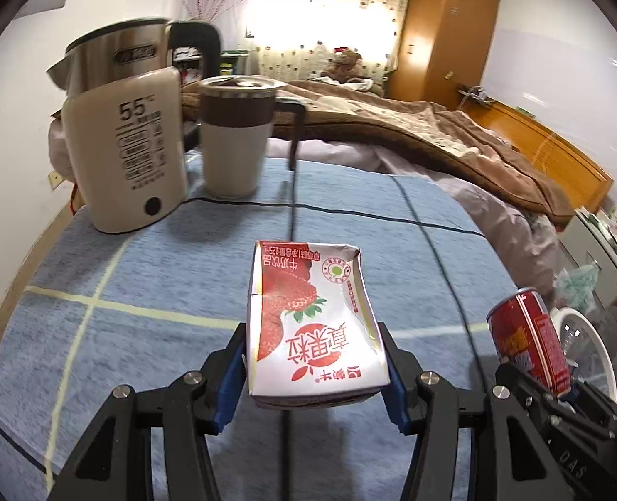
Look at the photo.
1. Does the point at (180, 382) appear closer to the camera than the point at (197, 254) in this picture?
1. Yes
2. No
1. Yes
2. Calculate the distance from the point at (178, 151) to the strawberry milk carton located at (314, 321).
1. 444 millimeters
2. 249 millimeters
2. 249 millimeters
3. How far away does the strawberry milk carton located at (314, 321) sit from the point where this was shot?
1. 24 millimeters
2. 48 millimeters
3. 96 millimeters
3. 96 millimeters
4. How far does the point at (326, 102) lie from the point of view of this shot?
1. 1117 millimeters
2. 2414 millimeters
1. 1117 millimeters
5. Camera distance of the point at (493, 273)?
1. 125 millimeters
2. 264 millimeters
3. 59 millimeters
2. 264 millimeters
